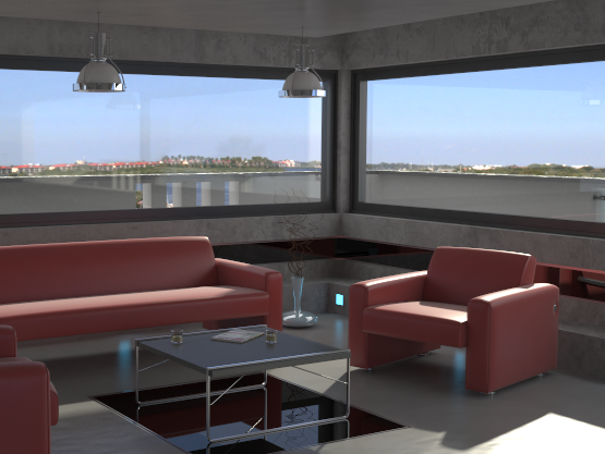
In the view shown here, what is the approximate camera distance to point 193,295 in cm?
745

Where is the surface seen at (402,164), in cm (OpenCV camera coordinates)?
(98, -61, 972)

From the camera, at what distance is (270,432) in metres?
5.72

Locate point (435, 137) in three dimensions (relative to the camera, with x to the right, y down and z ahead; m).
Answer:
(1.25, -0.85, 9.33)

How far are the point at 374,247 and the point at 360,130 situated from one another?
4.15 feet

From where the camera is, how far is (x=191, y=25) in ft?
25.2

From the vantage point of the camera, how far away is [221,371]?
546 cm

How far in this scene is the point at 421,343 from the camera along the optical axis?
25.5 ft

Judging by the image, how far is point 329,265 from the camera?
10.2m

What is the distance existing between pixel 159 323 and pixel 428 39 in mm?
3815

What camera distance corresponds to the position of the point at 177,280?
8145mm

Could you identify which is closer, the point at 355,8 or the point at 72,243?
the point at 355,8

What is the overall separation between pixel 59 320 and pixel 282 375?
168 cm

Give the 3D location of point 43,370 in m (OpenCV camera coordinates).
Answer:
(-1.21, 0.67, 4.41)

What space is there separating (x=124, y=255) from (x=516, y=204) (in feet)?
11.1

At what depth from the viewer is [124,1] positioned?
6337 mm

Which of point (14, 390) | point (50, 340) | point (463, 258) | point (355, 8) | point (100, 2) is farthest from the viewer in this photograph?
point (50, 340)

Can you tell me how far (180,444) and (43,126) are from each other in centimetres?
399

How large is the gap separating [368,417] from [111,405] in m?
1.65

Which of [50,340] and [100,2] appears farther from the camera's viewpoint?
[50,340]

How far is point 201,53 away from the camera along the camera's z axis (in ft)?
29.9

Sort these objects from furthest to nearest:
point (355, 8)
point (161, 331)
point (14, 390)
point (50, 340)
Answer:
point (161, 331) > point (50, 340) > point (355, 8) > point (14, 390)

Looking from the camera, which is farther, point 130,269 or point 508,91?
point 508,91
